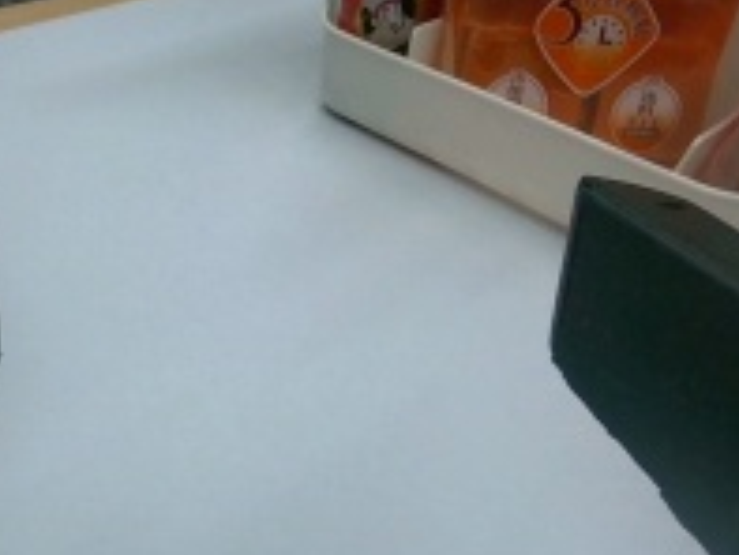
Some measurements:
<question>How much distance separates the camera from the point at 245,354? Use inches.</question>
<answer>11.5in</answer>
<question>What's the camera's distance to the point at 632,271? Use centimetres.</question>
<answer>9.9cm</answer>
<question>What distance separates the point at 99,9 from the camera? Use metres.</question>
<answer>0.554m</answer>
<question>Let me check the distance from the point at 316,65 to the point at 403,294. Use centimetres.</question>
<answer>21.3cm</answer>
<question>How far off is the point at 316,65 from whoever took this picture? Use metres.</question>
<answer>0.495m</answer>
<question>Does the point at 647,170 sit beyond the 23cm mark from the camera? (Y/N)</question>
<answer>Y</answer>
